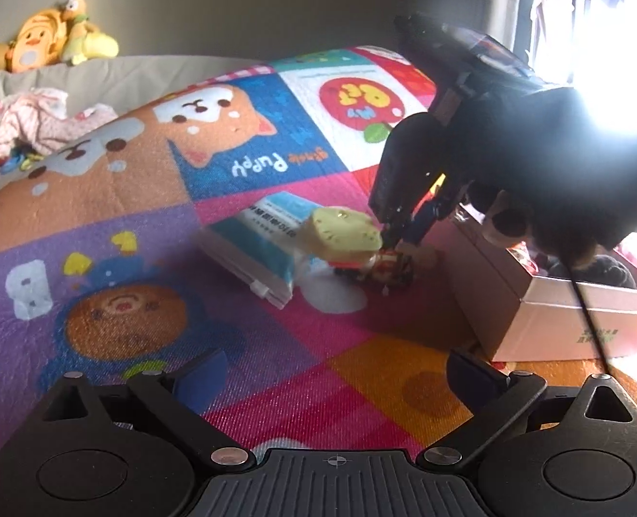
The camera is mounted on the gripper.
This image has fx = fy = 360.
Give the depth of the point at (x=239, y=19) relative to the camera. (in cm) 104.9 cm
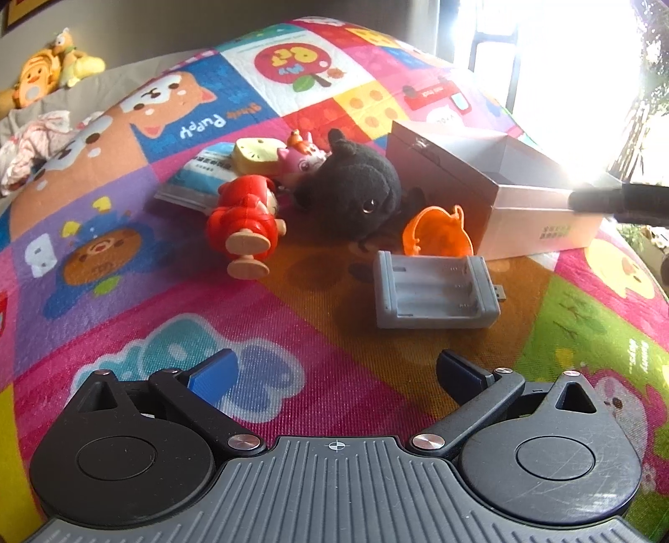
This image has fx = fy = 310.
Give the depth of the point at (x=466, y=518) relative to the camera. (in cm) 3.7 cm
